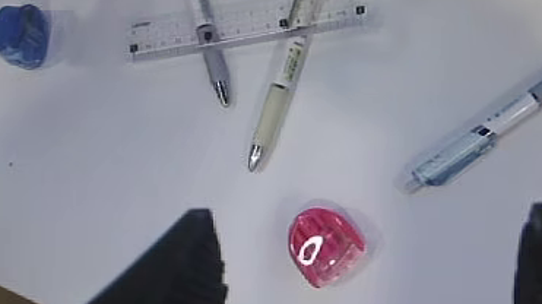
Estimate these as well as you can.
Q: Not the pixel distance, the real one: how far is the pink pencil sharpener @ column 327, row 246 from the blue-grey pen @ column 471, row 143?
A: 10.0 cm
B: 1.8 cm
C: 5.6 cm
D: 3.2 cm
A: A
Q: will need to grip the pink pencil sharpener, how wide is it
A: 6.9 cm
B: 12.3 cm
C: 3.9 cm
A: C
